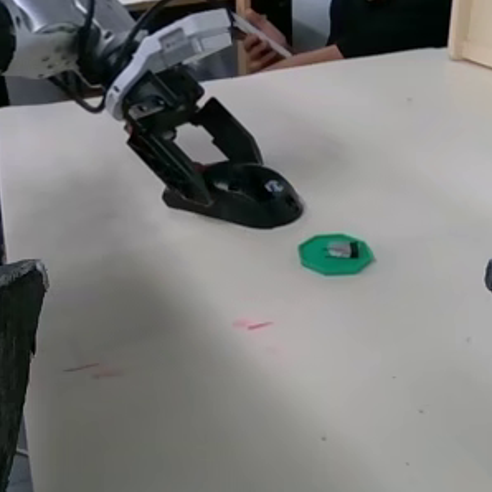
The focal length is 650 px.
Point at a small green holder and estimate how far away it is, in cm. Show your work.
Position in the image: (316, 260)
Edge pixels: (299, 255), (372, 255)
Span in the image = 372 - 299 = 73 px
Real span ≈ 4.7 cm
Distance = focal length · real span / span in the image = 650 · 4.7 / 73 = 41.8 cm
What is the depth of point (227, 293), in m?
0.40
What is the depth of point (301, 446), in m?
0.28
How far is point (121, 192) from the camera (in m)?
0.53
